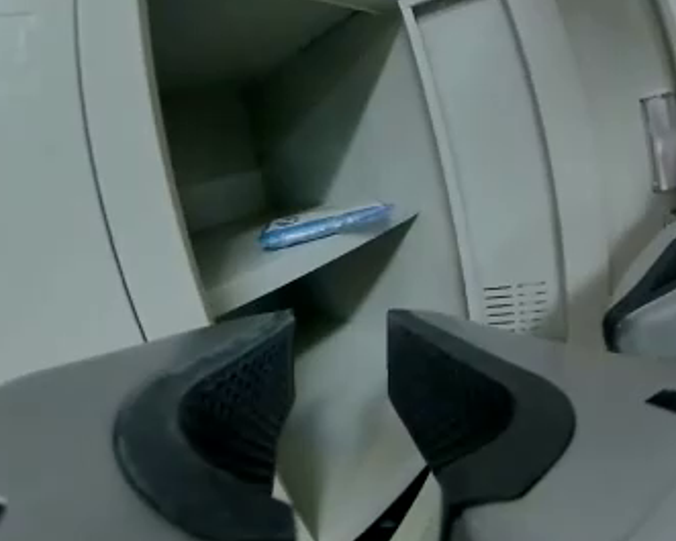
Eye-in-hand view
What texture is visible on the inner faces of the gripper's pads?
The inner faces of the pads have a raised, grid-like texture.
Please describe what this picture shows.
The picture shows a two-fingered gripper with dark pads in front of an open, pale cabinet, in which a flat item with a shiny edge rests on a shelf.
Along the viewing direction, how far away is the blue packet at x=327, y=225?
10.5 inches
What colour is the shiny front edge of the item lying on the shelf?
Light blue.
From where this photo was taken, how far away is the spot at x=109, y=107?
4.1 inches
